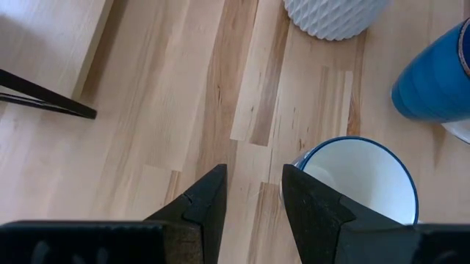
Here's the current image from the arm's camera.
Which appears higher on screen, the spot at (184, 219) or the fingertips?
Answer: the fingertips
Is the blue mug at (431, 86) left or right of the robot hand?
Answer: right
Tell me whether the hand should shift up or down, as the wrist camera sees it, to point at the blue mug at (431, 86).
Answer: up
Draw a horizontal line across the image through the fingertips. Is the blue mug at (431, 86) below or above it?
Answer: above
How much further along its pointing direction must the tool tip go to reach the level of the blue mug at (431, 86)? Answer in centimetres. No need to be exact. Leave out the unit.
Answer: 12
